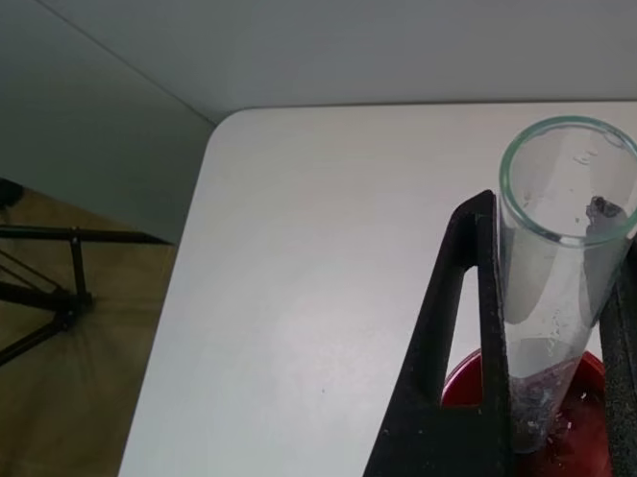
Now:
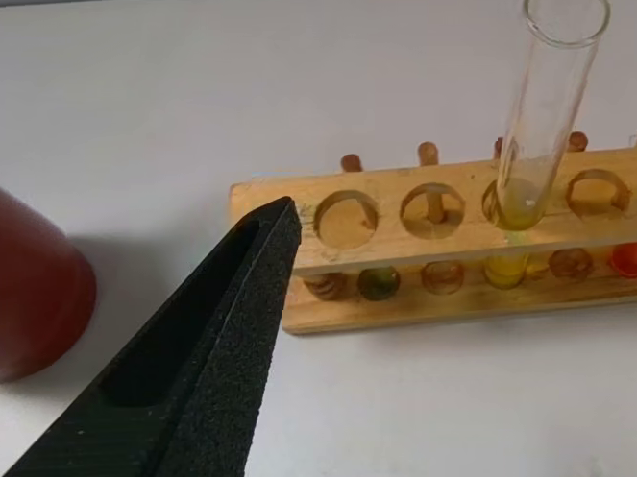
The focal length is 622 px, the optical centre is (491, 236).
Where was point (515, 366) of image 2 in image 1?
out of view
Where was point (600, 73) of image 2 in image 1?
out of view
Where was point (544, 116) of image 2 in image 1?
moved
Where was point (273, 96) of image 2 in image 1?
out of view
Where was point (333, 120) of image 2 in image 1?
out of view
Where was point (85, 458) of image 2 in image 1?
on the gripper
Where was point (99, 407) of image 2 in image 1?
on the gripper
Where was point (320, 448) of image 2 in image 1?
out of view
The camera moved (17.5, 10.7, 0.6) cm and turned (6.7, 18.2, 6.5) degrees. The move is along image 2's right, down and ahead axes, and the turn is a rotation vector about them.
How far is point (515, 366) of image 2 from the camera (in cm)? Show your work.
In image 1: out of view, so can't triangulate
Depth by eye ≈ 29.0 cm
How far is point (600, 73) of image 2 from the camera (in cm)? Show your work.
In image 1: out of view, so can't triangulate
Depth by eye ≈ 35.9 cm
